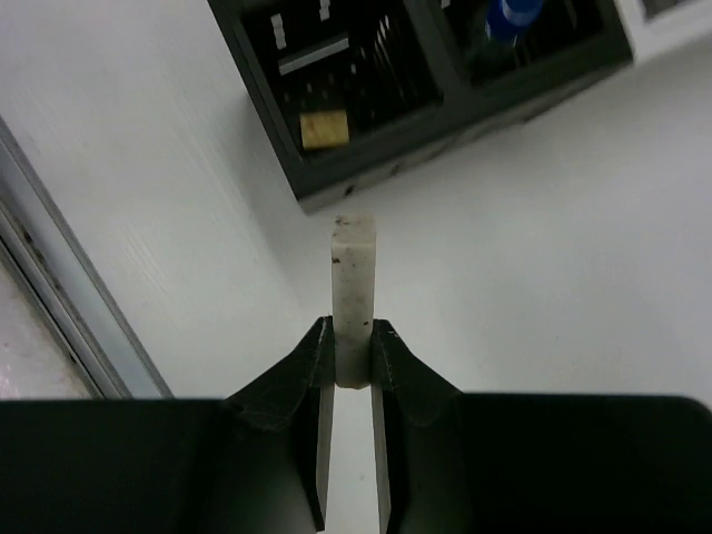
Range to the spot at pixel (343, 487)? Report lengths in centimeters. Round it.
35 centimeters.
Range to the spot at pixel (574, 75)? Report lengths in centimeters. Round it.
21 centimeters.
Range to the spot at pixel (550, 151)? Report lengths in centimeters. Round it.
34 centimeters.
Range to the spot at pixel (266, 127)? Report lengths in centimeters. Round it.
20 centimeters.
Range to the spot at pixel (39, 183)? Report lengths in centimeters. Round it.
32 centimeters.
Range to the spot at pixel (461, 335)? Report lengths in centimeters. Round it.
35 centimeters.
